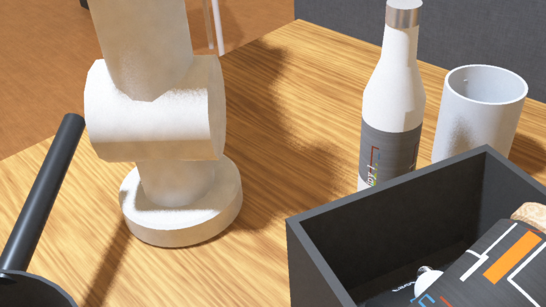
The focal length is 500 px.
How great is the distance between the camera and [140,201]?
21.12 inches

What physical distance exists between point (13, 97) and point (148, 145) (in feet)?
7.308

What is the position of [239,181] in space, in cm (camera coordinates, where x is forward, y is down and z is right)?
(55.6, 3.2, -3.8)

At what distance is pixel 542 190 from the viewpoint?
393 mm

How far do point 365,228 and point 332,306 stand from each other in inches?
3.90

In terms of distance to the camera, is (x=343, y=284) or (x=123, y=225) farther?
(x=123, y=225)

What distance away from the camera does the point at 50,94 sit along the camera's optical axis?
7.754 ft

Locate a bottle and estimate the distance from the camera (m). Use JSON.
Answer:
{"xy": [393, 100], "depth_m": 0.456}

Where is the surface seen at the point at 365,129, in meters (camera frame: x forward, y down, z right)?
(0.493, -0.024, 0.093)

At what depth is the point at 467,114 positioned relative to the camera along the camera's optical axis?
525mm

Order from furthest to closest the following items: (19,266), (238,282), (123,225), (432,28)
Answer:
(432,28)
(123,225)
(238,282)
(19,266)

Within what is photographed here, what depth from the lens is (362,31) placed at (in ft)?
2.862

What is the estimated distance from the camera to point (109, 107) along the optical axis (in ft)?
1.469

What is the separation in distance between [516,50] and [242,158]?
0.409 metres

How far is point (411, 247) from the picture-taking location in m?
0.473

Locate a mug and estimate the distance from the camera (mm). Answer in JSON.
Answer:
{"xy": [478, 117], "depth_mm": 520}

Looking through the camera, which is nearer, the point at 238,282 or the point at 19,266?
the point at 19,266

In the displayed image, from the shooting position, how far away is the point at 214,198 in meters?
0.533

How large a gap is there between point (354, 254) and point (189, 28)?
2.618 meters
